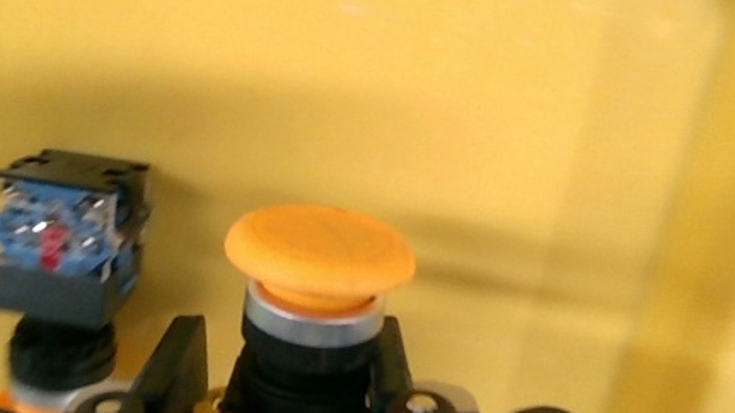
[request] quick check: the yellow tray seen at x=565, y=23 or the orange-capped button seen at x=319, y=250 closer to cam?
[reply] I'd say the orange-capped button.
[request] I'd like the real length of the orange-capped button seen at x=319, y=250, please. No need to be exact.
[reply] My estimate is 4 centimetres.
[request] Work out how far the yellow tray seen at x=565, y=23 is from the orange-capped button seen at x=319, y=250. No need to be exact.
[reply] Estimated: 10 centimetres.
